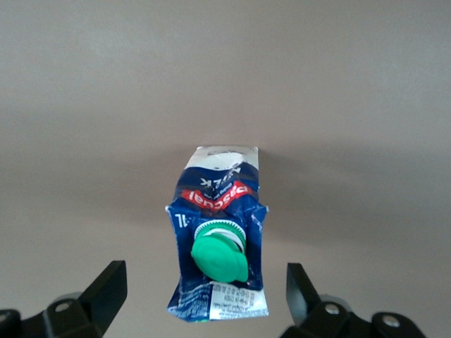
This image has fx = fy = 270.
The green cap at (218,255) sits 1.8cm from the gripper's fingertips.
